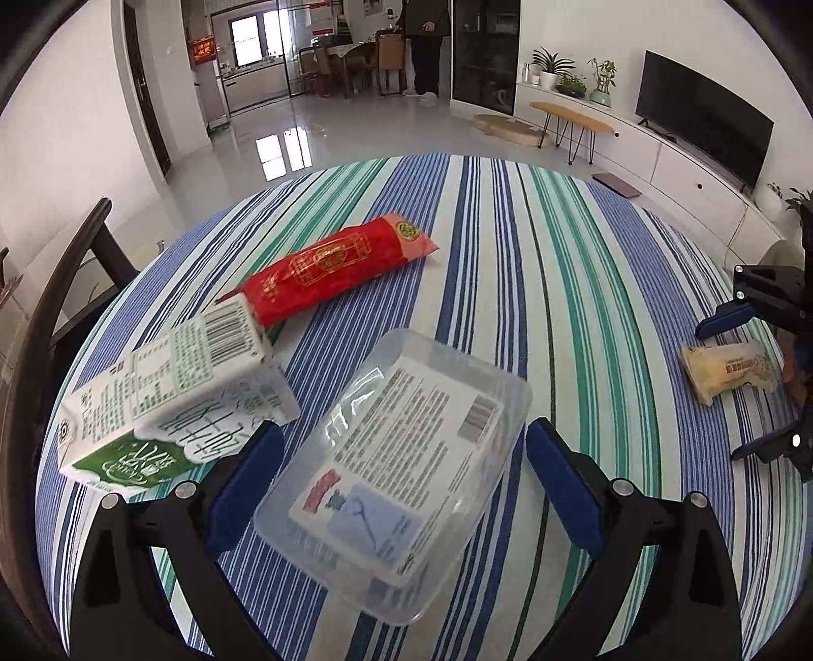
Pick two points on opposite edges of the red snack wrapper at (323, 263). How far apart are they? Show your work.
Actual span ≈ 3.0 cm
Edge pixels: (314, 244), (337, 295)
Span in the image = sqrt((337 - 314)^2 + (295 - 244)^2) = 56 px
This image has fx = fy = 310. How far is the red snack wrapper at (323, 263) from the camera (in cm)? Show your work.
Distance = focal length * actual span / span in the image = 310 * 3.0 / 56 = 16.6 cm
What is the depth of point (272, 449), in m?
0.096
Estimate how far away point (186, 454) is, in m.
0.101
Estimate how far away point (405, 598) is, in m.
0.062
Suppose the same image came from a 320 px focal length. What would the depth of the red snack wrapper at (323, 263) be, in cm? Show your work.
Distance = focal length * actual span / span in the image = 320 * 3.0 / 56 = 17.1 cm
